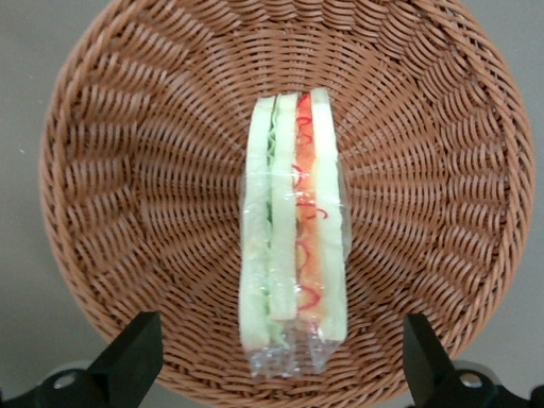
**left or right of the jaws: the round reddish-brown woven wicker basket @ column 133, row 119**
left

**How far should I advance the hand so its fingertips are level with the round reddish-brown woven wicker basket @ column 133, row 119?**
12.6 cm

